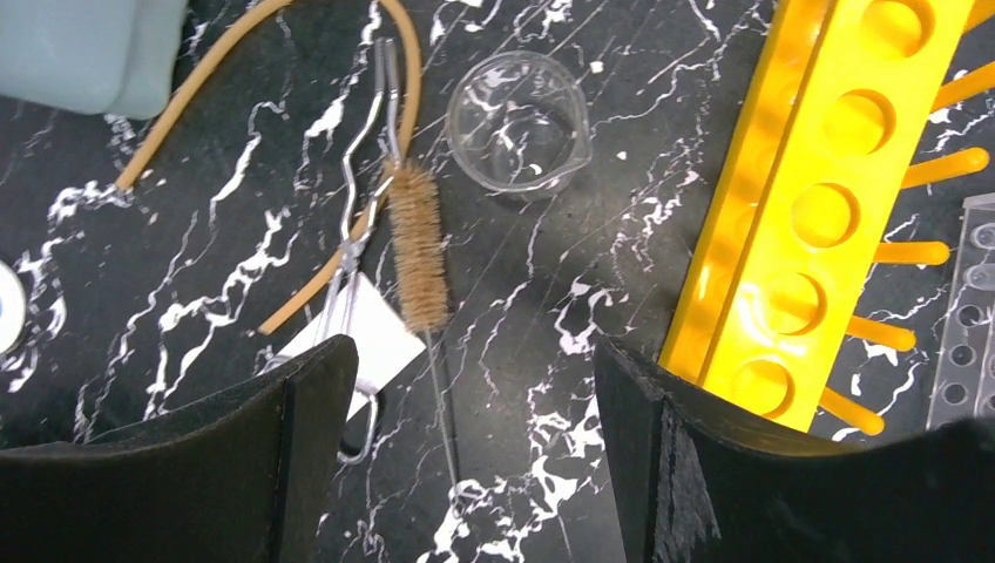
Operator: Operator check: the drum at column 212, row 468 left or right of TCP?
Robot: No drum in this image
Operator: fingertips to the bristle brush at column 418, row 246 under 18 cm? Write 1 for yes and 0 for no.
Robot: 1
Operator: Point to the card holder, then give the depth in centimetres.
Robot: No card holder in this image
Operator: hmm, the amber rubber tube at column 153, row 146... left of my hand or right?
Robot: Left
